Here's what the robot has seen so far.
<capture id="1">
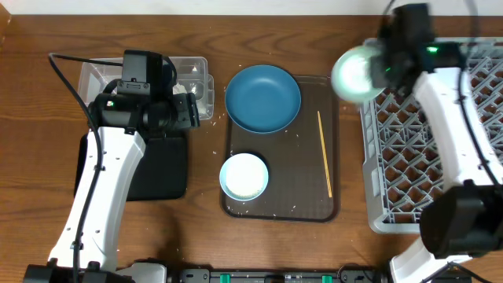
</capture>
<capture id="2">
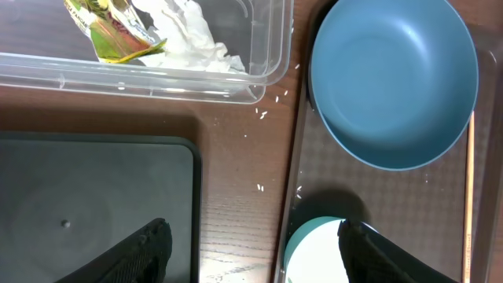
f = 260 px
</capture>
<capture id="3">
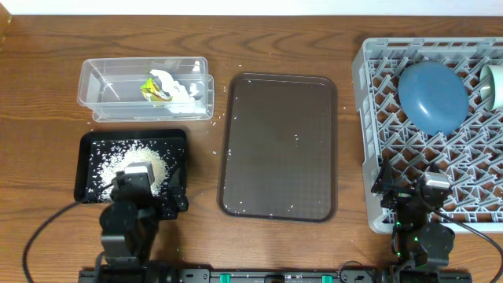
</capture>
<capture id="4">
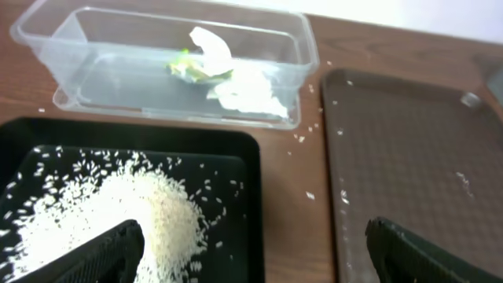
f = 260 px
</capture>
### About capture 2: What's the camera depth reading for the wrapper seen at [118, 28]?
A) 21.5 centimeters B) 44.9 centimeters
A

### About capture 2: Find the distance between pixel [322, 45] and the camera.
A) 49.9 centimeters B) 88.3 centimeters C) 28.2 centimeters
C

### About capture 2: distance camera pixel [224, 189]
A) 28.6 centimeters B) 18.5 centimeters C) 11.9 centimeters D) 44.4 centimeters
A

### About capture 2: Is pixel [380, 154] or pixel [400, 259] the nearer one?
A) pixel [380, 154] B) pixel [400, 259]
B

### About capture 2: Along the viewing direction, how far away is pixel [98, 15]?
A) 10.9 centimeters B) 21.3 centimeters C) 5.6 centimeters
B

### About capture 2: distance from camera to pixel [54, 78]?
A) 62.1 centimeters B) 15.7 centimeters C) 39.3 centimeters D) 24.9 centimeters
D

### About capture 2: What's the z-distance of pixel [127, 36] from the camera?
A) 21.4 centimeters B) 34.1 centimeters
A

